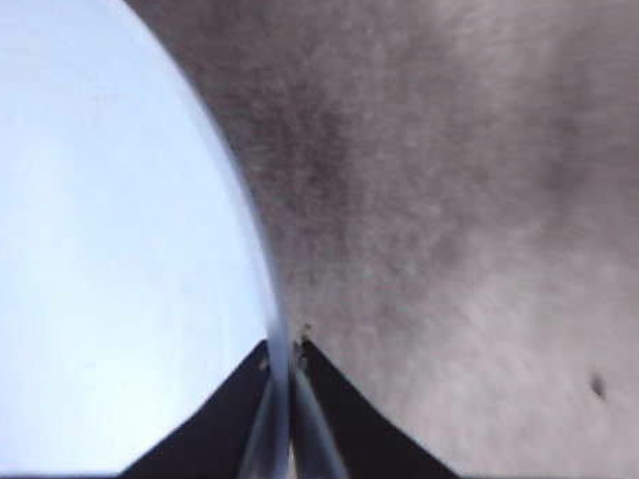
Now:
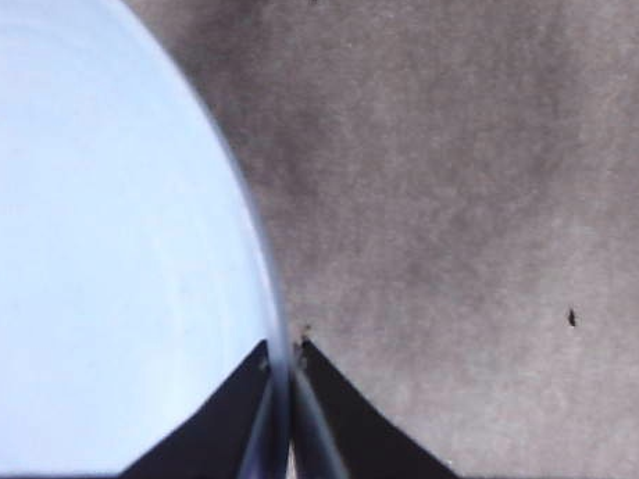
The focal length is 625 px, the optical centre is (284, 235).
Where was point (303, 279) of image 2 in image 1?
hidden
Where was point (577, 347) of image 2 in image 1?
[605, 428]
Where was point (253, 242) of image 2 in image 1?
moved
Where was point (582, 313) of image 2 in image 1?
[614, 383]
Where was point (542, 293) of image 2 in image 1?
[559, 354]
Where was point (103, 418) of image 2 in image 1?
out of view
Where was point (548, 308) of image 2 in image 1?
[566, 375]
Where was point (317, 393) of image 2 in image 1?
on the gripper
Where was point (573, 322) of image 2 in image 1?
[600, 395]
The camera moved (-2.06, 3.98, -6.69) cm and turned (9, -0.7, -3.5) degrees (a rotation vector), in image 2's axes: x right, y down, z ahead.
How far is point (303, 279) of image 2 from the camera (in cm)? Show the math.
Match in image 1: hidden, so can't triangulate
Depth ≈ 26.5 cm
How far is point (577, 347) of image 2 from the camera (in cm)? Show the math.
Match in image 1: (605, 428)
Lens distortion: small
Corrected for the turn = (605, 428) rotated by (-9, 0.7, 3.5) degrees = (620, 565)
Parallax in y = 565 - 347 = 218 px
Pixels from centre = 565 - 235 = 330 px
Depth = (focal length * move down - pixels from centre * move ahead) / parallax = (625 * 3.98 - 330 * (-6.69)) / 218 = (2487.5 - (-2207.7)) / 218 = 4695.2 / 218 = 21.5 cm
